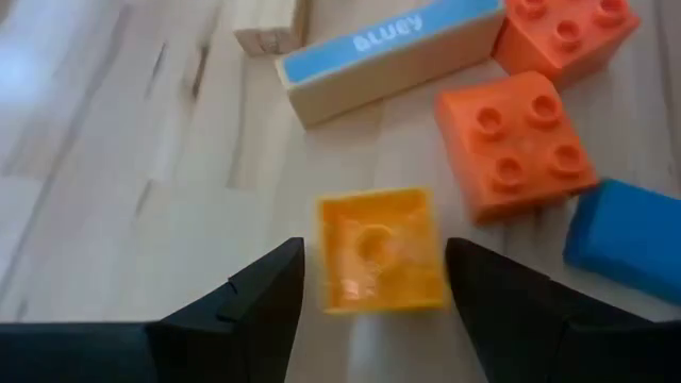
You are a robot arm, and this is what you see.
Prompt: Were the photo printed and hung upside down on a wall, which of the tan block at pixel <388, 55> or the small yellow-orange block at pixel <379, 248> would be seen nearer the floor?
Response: The tan block.

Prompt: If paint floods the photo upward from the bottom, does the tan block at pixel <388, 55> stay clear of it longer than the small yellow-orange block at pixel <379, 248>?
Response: Yes.

